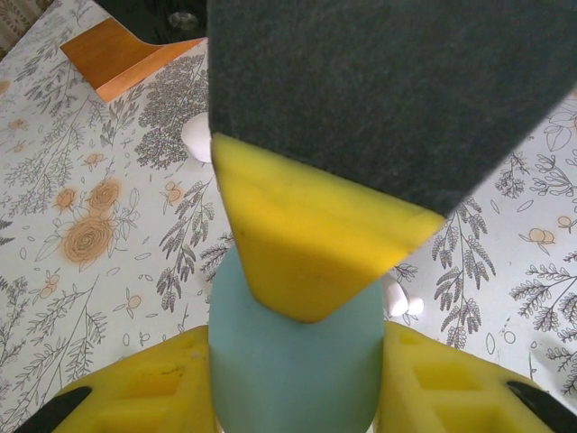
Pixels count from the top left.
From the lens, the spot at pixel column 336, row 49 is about 4.3 cm away.
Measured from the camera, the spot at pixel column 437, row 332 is 20.2 cm away.
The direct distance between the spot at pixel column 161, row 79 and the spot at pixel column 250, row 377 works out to 37.4 cm.
